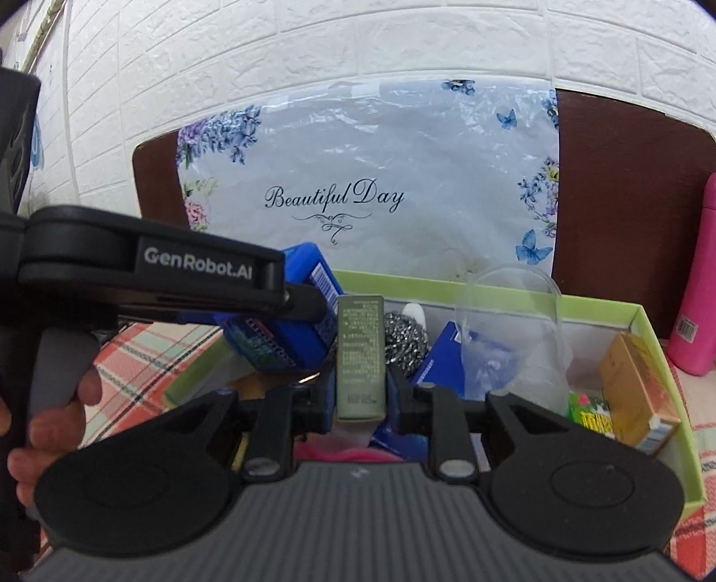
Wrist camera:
What's the depth to the slim grey-green carton at 360,354 (mm)?
130
Answer this for the image: the point at 428,247 closer to the camera than the point at 407,279?
No.
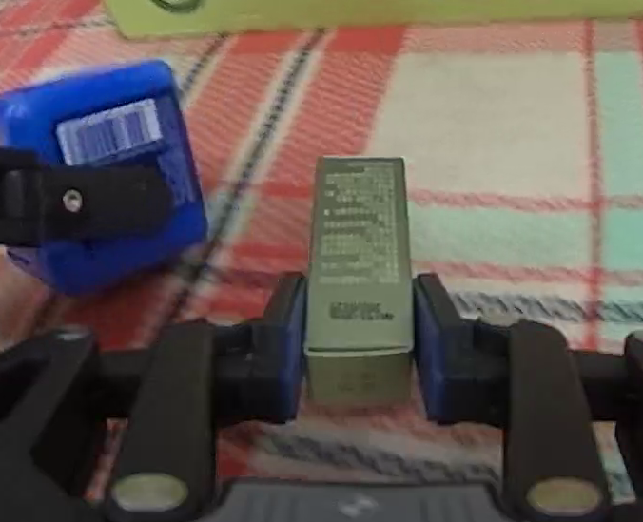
What's the depth to the slim olive-green box at 360,263 (mm)?
138
Answer this for the image: the point at 63,435 closer to the camera than the point at 162,241?
Yes.
